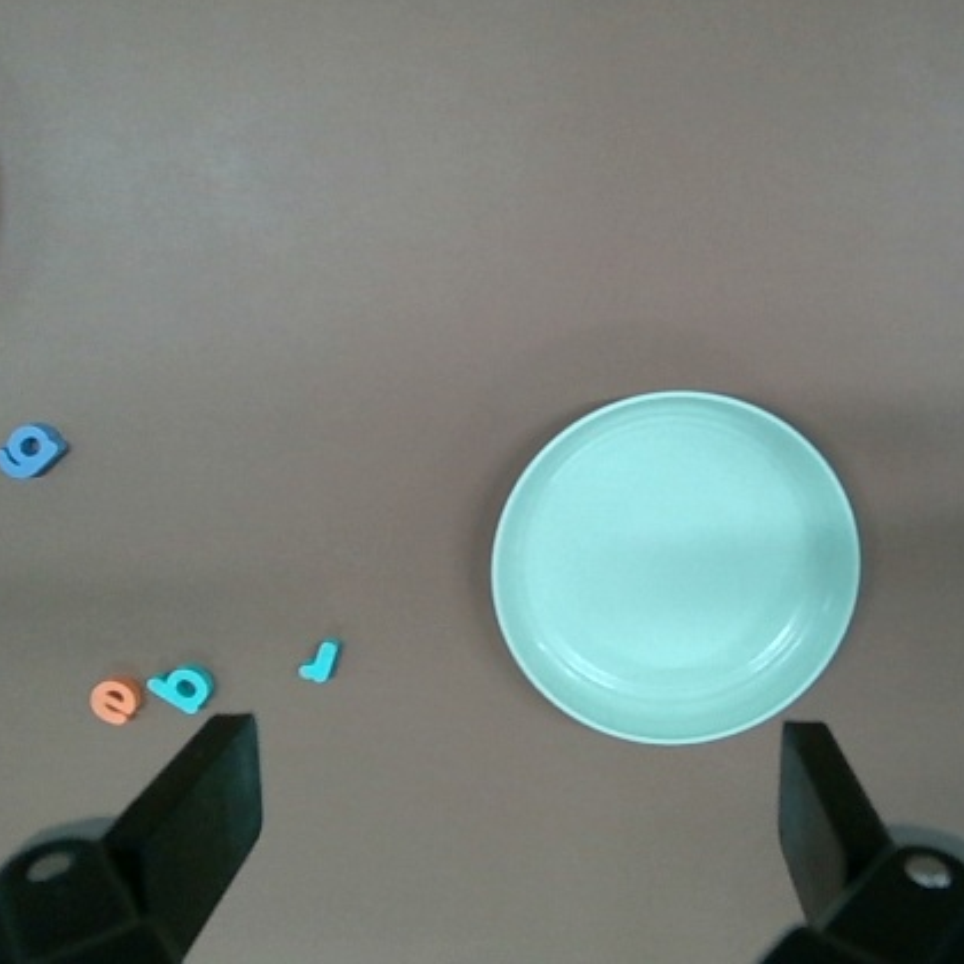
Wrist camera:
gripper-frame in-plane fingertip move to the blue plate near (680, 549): Right by 2.6 in; down by 2.1 in
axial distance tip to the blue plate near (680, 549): 12.9 in
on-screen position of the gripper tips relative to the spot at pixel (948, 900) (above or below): Above
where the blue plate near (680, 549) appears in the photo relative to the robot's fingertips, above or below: Above
